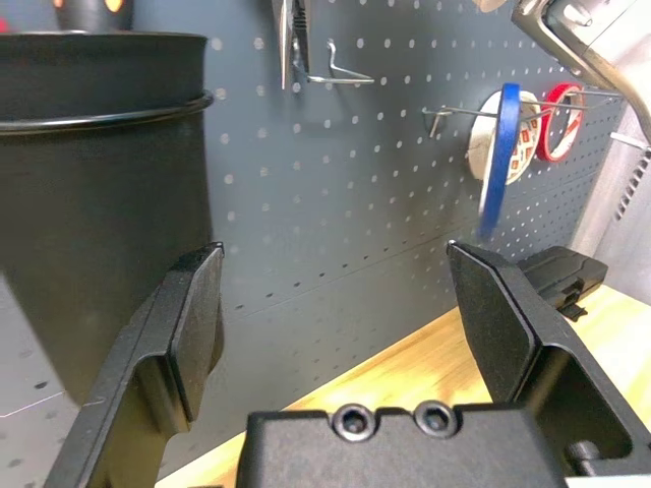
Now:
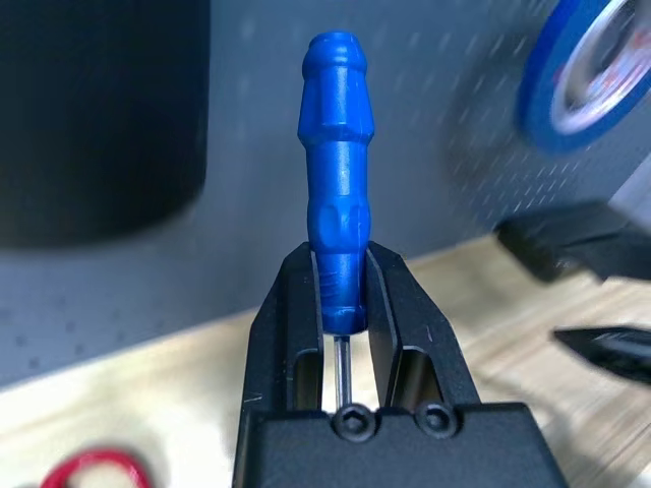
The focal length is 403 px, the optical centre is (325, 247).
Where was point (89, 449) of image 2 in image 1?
out of view
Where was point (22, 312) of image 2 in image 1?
hidden
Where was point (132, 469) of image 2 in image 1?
out of view
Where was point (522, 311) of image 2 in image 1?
hidden
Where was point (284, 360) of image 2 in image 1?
on the gripper
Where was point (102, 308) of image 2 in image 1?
hidden
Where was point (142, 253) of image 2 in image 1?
hidden
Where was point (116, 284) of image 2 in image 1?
hidden
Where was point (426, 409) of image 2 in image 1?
on the gripper
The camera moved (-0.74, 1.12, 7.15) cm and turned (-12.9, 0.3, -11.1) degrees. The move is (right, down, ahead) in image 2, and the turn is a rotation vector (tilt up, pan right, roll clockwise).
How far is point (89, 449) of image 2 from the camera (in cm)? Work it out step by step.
Match in image 1: out of view, so can't triangulate
Estimated depth ≈ 22.7 cm
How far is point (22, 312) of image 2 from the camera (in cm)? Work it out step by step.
Match in image 1: hidden, so can't triangulate
Estimated depth ≈ 21.3 cm
